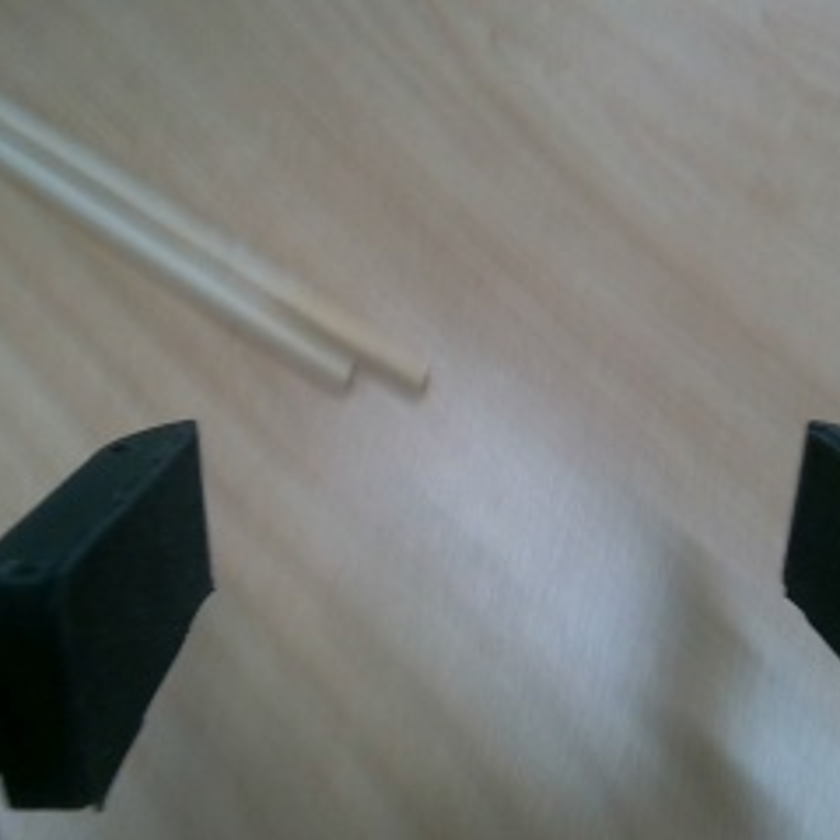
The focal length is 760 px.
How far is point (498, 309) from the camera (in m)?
0.142
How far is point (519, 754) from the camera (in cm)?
11.2
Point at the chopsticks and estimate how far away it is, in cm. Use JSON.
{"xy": [92, 194], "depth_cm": 15.6}
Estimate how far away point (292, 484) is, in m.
0.129
